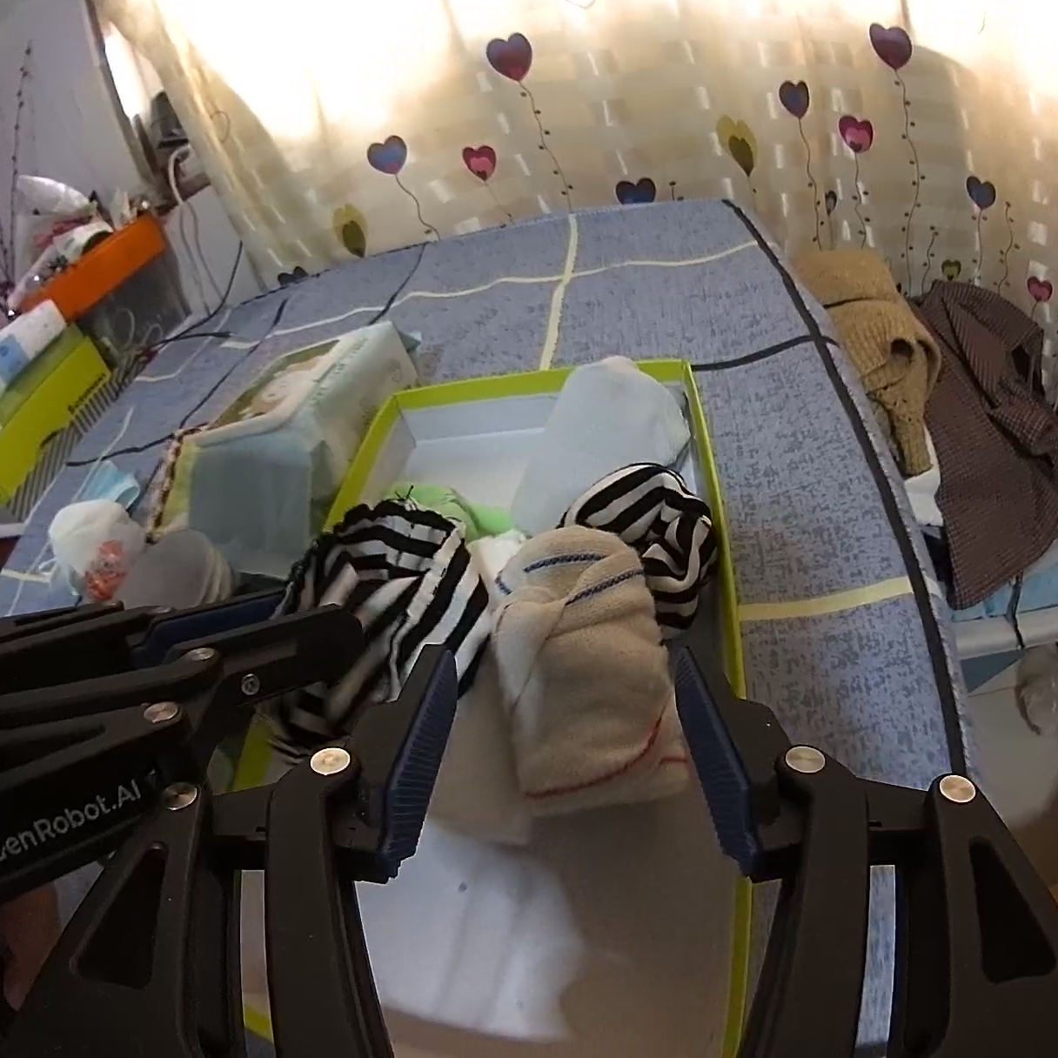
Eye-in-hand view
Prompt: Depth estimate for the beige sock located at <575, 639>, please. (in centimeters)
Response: 13 cm

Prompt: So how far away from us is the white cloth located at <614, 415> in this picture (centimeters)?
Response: 20 cm

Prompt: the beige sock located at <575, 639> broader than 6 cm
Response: no

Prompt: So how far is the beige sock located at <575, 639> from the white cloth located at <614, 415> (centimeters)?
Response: 10 cm

